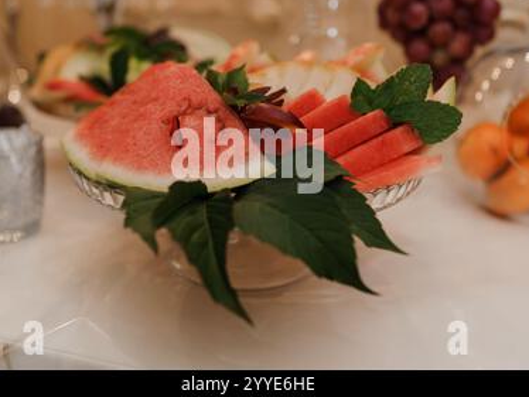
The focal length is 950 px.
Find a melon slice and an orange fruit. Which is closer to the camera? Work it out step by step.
Melon slice: pixel (153, 129), depth ≈ 73.3 cm
Orange fruit: pixel (518, 188), depth ≈ 93.7 cm
Depths: 73.3 < 93.7
Closer: melon slice
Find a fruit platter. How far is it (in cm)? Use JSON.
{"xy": [249, 157], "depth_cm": 67.1}
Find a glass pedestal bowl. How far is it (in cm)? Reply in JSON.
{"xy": [242, 247], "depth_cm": 73.0}
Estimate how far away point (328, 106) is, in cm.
72.5
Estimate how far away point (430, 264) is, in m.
0.859
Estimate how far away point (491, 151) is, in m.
0.952
